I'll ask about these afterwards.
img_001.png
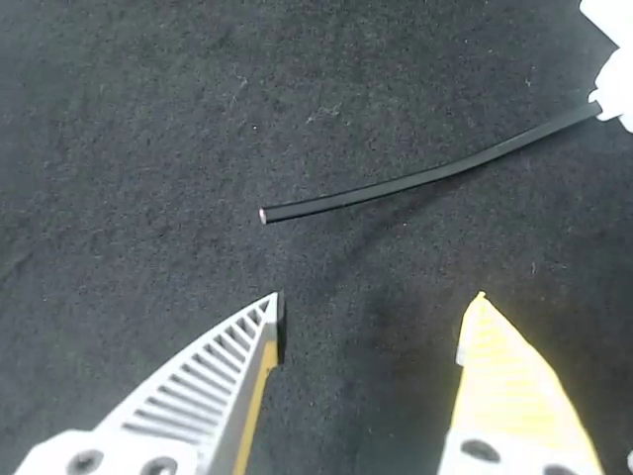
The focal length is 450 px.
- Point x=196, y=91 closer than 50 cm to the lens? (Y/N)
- Y
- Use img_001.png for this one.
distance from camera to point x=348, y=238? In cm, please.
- 17 cm
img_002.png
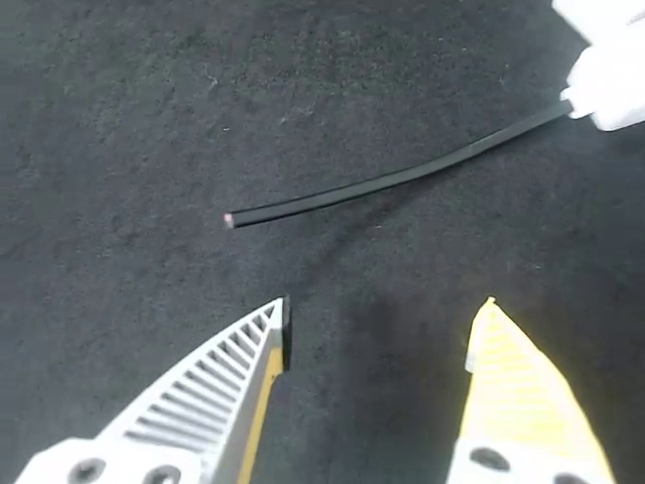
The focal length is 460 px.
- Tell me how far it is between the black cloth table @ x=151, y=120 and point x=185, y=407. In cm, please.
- 14 cm
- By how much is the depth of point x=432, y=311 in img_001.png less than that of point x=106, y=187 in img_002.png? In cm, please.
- 3 cm
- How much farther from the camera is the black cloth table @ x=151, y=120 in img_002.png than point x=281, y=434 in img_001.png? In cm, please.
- 4 cm
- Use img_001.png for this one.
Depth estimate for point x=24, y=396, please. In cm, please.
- 17 cm
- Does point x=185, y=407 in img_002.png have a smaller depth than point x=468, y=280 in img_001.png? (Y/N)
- Y
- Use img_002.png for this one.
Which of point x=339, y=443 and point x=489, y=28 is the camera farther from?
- Point x=489, y=28
